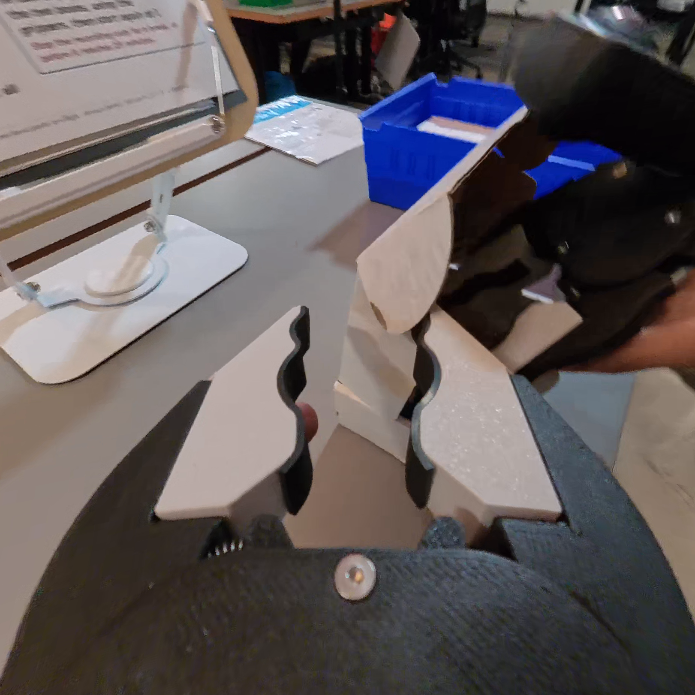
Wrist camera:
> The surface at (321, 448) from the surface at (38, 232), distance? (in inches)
The real-world distance between the surface at (321, 448) and the surface at (38, 232) is approximately 18.2 inches.
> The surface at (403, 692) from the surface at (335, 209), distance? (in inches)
The real-world distance between the surface at (403, 692) and the surface at (335, 209) is approximately 18.8 inches.
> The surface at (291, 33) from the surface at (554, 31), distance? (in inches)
The real-world distance between the surface at (291, 33) and the surface at (554, 31) is approximately 102.4 inches.
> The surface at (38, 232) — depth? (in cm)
The surface at (38, 232) has a depth from the camera of 44.1 centimetres.
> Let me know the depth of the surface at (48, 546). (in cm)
The range from the camera to the surface at (48, 546) is 21.9 centimetres.
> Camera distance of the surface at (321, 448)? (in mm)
The surface at (321, 448) has a depth from the camera of 253 millimetres.
